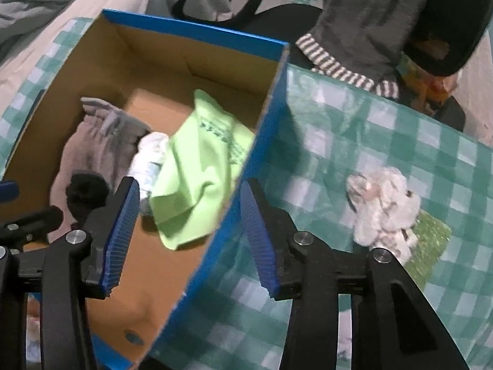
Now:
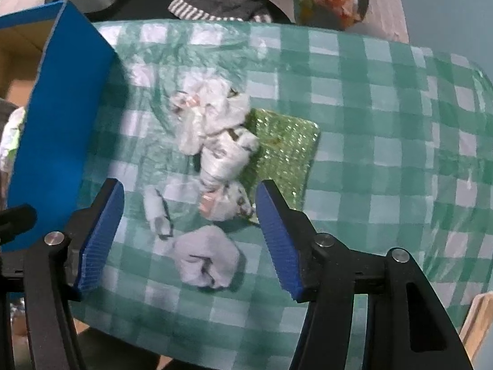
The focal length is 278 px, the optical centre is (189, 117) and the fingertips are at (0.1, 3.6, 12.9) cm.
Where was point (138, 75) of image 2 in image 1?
[313, 141]
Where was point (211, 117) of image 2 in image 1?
[394, 216]
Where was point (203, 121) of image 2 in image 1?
[383, 216]
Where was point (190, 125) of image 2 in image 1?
[370, 216]
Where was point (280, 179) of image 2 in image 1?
[416, 274]
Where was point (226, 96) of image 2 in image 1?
[406, 196]
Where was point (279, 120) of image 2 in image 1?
[428, 221]
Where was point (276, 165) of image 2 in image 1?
[416, 261]
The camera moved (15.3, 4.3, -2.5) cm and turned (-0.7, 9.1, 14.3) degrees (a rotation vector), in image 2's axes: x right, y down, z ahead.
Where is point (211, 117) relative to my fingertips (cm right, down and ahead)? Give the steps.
In image 1: (394, 216)
Lens distortion: too large to triangulate
Estimated depth: about 24.7 cm
Right of the camera = (x - centre x) * depth / focal length = (211 - 189) * 24.7 / 278 = 2.0 cm
Down from the camera = (y - centre y) * depth / focal length = (117 - 117) * 24.7 / 278 = 0.0 cm
From the fingertips = (right, down, depth) - fingertips = (2.0, 0.0, 24.7) - (0.1, 3.6, 12.9) = (1.9, -3.6, 11.8) cm
Between the fingers? no
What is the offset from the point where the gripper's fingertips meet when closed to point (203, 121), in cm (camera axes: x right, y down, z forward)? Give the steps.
In image 1: (383, 216)
Lens distortion: too large to triangulate
Estimated depth: about 25.5 cm
Right of the camera = (x - centre x) * depth / focal length = (203 - 189) * 25.5 / 278 = 1.3 cm
Down from the camera = (y - centre y) * depth / focal length = (121 - 117) * 25.5 / 278 = 0.4 cm
From the fingertips = (right, down, depth) - fingertips = (1.3, 0.4, 25.5) - (0.1, 3.6, 12.9) = (1.2, -3.2, 12.6) cm
Between the fingers? no
